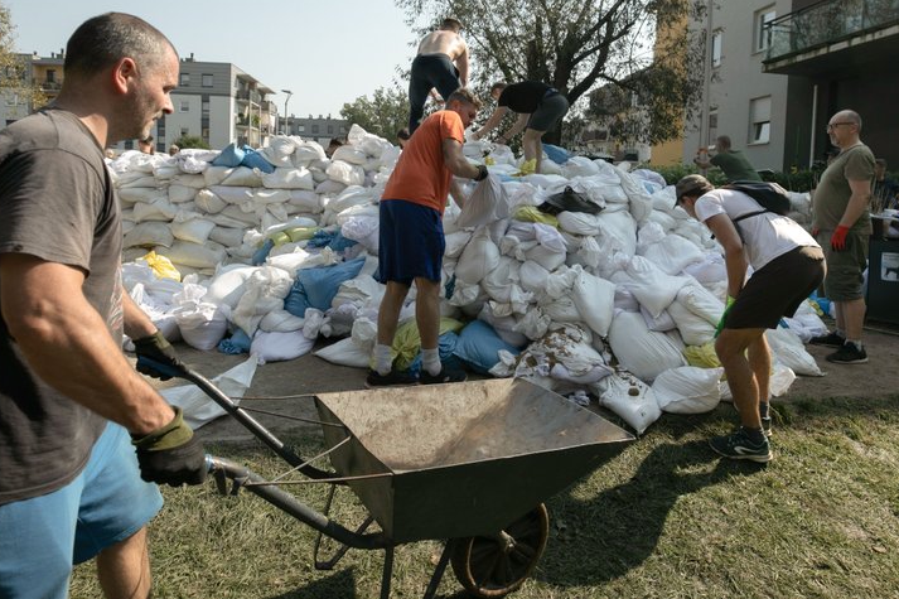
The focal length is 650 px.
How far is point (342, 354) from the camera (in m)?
4.168
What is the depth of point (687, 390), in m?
3.527
